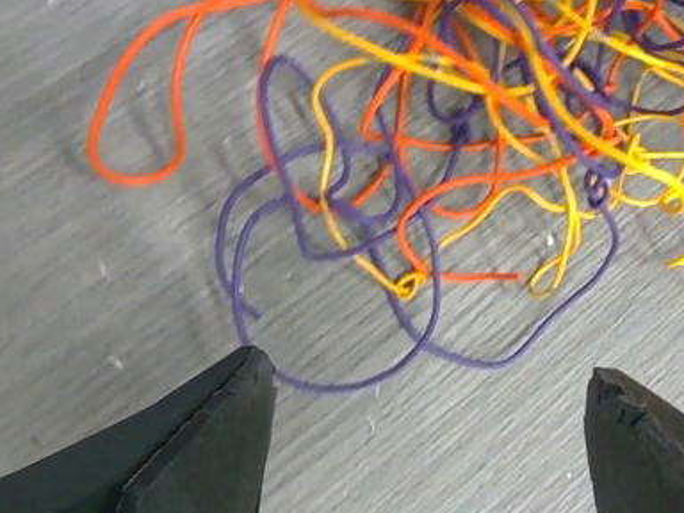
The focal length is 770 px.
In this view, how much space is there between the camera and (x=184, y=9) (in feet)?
0.635

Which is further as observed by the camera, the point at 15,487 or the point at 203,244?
the point at 203,244

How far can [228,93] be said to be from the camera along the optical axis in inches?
7.84

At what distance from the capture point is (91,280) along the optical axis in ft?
0.636

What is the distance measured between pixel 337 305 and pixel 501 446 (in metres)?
0.071

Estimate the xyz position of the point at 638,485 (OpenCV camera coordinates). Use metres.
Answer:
(0.042, 0.032, 0.103)

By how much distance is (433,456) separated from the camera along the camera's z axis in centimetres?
22.7

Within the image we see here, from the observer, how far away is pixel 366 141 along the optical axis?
0.211m

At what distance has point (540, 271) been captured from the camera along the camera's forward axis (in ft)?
0.759

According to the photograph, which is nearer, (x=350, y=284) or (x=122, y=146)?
(x=122, y=146)

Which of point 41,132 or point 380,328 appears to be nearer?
point 41,132

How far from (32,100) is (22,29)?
0.016 m

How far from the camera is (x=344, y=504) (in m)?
0.220

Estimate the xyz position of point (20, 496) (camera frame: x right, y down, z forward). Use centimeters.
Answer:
(-3.3, 2.5, 8.3)

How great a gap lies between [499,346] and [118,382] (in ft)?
0.355

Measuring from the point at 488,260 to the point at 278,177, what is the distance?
0.067 metres

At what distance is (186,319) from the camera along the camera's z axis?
0.201 meters
